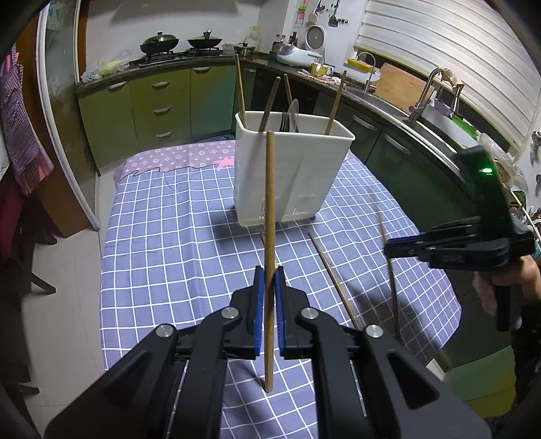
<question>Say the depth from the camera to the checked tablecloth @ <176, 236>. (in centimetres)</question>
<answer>Looks like 28.6 centimetres.</answer>
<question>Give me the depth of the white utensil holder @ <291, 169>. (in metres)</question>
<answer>It's roughly 0.246 metres from the lens.</answer>
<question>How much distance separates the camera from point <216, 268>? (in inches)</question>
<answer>10.4 inches or so.</answer>
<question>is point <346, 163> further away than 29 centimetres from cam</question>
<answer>yep</answer>
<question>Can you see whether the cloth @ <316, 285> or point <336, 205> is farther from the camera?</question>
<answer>Point <336, 205> is further.</answer>
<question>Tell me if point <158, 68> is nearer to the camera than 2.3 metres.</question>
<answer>yep</answer>
